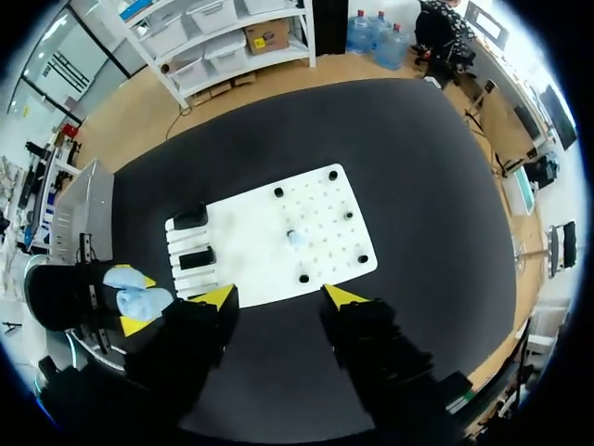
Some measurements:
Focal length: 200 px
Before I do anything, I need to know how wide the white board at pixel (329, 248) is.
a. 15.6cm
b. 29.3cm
a.
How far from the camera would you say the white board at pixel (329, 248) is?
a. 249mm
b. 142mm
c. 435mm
a.
